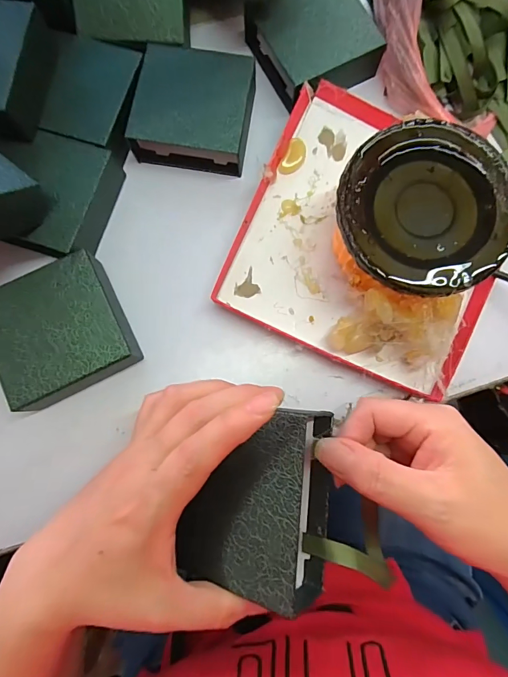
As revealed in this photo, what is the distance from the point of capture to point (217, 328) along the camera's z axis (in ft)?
1.05

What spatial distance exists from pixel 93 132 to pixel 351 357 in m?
0.27

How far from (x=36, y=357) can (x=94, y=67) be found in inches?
9.54

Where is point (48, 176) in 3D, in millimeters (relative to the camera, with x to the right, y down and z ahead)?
(-159, -126, 298)

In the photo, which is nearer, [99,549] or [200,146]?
[99,549]

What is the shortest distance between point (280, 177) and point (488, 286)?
19.0 centimetres

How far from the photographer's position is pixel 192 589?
198 mm

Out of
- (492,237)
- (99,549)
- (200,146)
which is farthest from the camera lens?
(200,146)

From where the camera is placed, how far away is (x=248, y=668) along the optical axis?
223 millimetres

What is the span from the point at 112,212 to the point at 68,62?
0.13 m

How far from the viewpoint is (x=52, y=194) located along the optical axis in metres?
0.30

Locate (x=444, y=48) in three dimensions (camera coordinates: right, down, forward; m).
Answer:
(0.161, -0.245, 0.316)

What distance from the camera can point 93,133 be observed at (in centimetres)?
30.5

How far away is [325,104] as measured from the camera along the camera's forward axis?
0.32 metres

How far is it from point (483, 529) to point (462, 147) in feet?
0.74

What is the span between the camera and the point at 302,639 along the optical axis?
0.24 m

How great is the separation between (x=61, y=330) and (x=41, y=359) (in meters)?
0.03

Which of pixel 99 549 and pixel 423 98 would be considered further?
pixel 423 98

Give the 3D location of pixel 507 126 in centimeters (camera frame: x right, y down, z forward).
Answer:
(22.9, -19.2, 34.1)

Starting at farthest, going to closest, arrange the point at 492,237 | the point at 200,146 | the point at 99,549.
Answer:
the point at 200,146
the point at 492,237
the point at 99,549

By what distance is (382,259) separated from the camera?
0.803ft

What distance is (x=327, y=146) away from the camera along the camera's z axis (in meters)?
0.32
